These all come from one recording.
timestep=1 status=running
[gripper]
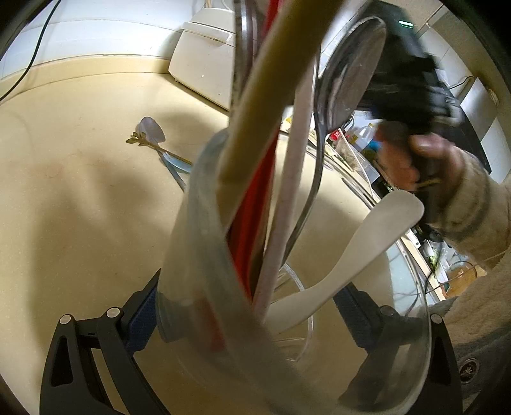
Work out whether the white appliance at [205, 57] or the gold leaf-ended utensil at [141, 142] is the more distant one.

the white appliance

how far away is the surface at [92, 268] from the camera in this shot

3.4 inches

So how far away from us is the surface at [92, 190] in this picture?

4.5 inches

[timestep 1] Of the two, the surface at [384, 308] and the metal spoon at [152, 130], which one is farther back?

the metal spoon at [152, 130]

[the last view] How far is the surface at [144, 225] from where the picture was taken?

4.9 inches

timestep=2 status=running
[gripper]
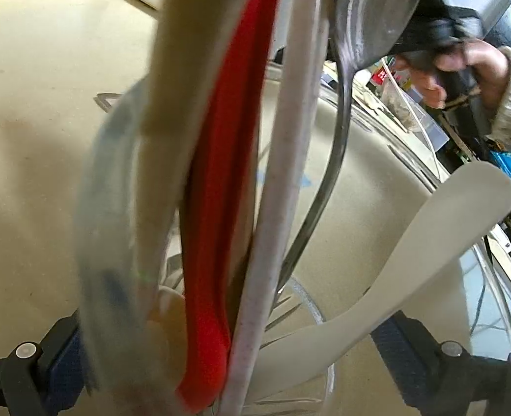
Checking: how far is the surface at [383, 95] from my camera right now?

29.3 inches

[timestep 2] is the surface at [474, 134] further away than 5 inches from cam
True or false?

true

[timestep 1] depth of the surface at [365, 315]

2.5 inches

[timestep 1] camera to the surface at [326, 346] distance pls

5.4 inches

